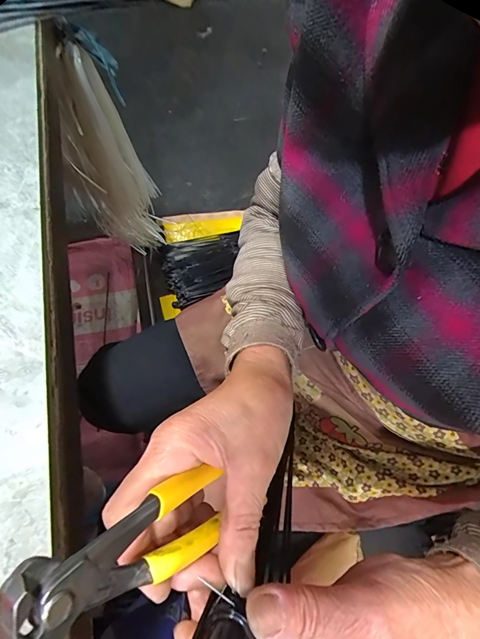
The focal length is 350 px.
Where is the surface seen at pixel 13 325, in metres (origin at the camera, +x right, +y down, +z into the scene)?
(-0.207, 0.006, 0.324)

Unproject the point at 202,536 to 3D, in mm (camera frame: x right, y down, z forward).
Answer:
(-20, 118, 192)

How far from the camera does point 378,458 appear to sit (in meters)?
0.372

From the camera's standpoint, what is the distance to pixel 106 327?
3.853 feet

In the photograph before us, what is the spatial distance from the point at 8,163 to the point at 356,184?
38.2cm

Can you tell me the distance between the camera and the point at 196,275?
115.0cm

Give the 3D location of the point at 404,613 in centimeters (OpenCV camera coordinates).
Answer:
(7.8, 13.9, 16.7)

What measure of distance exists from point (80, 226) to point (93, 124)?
1.520 feet

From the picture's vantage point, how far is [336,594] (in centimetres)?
17.3

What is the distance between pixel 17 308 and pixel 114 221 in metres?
0.698

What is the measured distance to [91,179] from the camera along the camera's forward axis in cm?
78.9

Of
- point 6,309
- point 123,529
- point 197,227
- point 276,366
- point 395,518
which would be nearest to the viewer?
point 123,529

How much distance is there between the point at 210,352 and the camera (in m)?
0.445

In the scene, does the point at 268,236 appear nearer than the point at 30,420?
No

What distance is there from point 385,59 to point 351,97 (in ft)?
0.115

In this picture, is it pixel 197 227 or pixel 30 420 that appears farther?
pixel 197 227

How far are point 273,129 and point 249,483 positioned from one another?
181.9cm

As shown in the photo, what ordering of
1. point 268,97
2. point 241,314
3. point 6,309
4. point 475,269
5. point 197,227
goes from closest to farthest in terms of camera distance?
point 475,269
point 241,314
point 6,309
point 197,227
point 268,97

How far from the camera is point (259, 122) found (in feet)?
5.500

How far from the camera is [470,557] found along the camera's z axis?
21.3cm

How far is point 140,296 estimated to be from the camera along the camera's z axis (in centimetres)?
107.9

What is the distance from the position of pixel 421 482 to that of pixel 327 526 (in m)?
0.109

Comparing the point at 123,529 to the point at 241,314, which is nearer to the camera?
the point at 123,529
